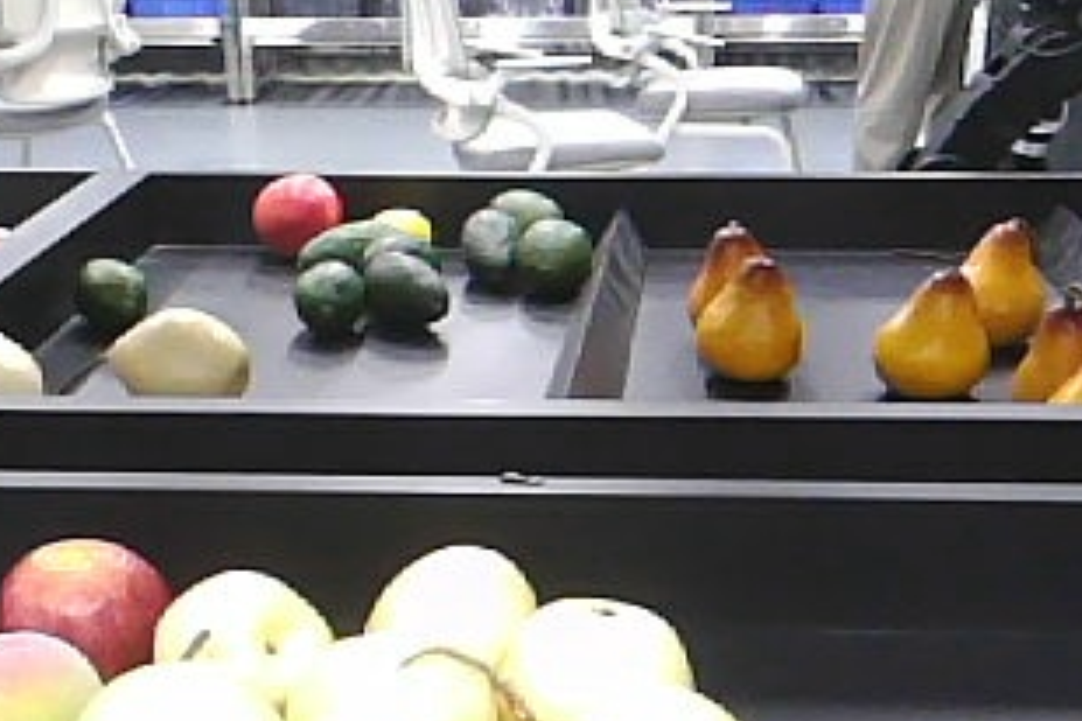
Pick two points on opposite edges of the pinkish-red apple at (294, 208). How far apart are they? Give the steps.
True size ≈ 8.3 cm
Endpoints: (257, 236), (331, 183)
Size in pixels = √((331 - 257)² + (236 - 183)²) = 91 px
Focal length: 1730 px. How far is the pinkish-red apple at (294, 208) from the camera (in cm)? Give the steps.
Distance = focal length × true size / size in pixels = 1730 × 8.3 / 91 = 157.8 cm
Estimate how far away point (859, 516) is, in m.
0.838
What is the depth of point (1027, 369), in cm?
110.4
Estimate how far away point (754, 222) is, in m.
1.612
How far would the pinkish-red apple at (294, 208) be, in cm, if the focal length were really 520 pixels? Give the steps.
Distance = focal length × true size / size in pixels = 520 × 8.3 / 91 = 47.4 cm
